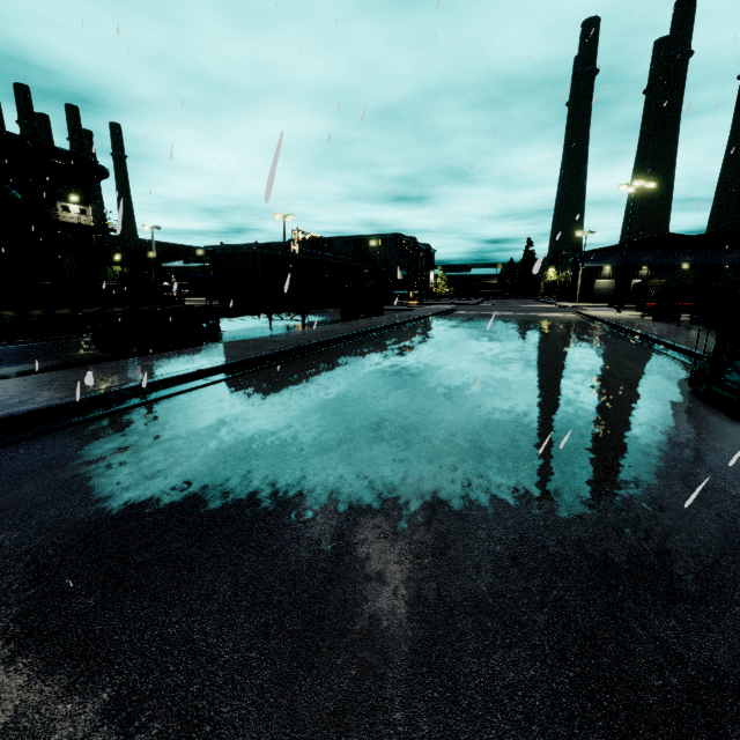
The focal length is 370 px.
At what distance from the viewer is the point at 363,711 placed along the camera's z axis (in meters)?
1.80

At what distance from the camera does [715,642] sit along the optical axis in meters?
2.16

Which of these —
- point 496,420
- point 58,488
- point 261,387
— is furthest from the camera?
point 261,387

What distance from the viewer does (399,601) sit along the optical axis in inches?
95.8

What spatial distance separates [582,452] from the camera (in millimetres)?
4703

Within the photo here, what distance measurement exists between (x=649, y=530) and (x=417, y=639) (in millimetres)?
2355

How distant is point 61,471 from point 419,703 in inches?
174

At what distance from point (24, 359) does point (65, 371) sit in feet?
18.1

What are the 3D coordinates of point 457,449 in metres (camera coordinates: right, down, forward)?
(1.13, 1.03, 4.79)

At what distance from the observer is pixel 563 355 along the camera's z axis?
11891mm

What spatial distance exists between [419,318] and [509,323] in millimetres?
5864

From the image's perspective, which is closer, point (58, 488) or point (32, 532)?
point (32, 532)

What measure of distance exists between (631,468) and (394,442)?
279cm

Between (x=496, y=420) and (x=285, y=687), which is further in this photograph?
(x=496, y=420)

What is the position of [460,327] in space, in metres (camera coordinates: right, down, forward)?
(5.12, -2.38, 20.86)

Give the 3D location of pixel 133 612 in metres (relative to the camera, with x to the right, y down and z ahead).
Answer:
(-1.50, 1.54, 2.35)

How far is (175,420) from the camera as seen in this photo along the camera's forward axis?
582 centimetres

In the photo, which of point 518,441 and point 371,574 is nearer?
point 371,574

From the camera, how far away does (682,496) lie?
3701 millimetres

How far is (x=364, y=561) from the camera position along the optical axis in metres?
2.80

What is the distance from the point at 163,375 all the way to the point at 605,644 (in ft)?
26.1

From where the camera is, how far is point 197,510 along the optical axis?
344 cm

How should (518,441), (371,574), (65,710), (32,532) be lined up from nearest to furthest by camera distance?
(65,710) → (371,574) → (32,532) → (518,441)
